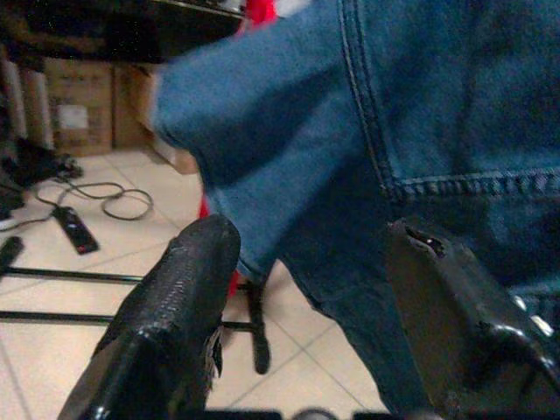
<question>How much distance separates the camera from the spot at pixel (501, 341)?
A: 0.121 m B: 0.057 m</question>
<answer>B</answer>
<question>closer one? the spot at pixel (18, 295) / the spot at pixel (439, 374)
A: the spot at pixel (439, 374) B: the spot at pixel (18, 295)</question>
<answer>A</answer>
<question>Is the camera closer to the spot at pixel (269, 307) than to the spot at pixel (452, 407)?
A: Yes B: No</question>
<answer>B</answer>
